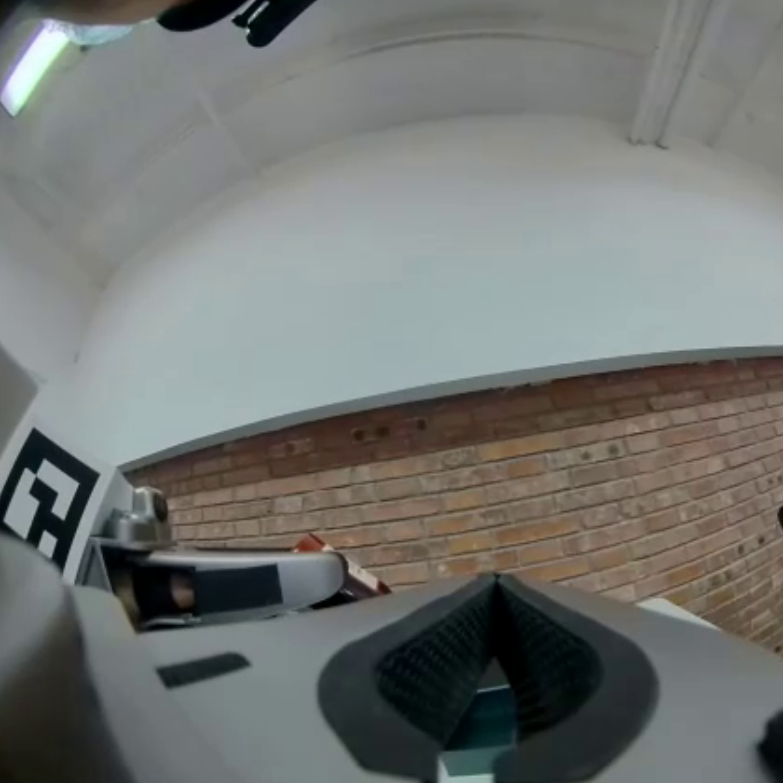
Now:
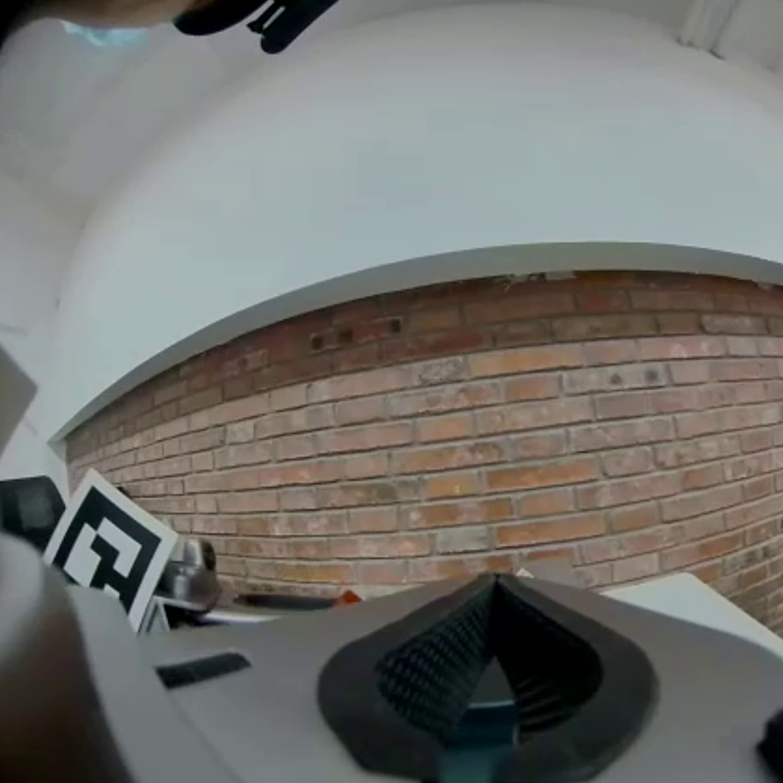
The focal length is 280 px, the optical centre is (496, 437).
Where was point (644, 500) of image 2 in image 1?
[616, 544]
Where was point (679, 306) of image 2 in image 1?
[631, 394]
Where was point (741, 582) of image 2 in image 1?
[710, 602]
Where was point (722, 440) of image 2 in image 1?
[674, 491]
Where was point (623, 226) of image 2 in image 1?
[583, 348]
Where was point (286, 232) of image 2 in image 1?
[334, 349]
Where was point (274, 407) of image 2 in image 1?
[322, 485]
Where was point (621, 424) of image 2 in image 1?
[593, 488]
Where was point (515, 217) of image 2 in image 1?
[508, 349]
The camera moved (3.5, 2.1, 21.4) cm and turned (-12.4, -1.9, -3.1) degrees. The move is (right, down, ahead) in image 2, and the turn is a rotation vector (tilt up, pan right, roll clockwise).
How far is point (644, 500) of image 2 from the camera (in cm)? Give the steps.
Same point in image 1: (616, 544)
Lens distortion: too large to triangulate
Estimated depth ≈ 55.8 cm
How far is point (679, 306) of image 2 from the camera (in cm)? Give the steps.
Same point in image 1: (631, 394)
Lens distortion: too large to triangulate
Estimated depth ≈ 56.1 cm
